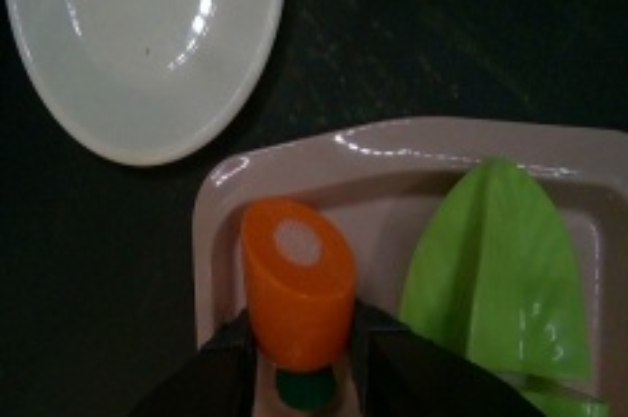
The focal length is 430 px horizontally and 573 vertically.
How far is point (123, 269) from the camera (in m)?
0.161
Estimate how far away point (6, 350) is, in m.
0.171
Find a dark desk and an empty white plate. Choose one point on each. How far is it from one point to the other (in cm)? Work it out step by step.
Dark desk: pixel (17, 312), depth ≈ 16.9 cm
Empty white plate: pixel (147, 41), depth ≈ 14.8 cm
Gap in the image plane ≈ 9.3 cm
Depth gap = 16.9 - 14.8 = 2.1 cm
Straight-line distance = √(gap in the image plane² + depth gap²) = √(9.3² + 2.1²) = 9.5 cm
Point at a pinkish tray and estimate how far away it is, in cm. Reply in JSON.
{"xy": [234, 215], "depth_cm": 14.5}
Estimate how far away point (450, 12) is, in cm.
13.7
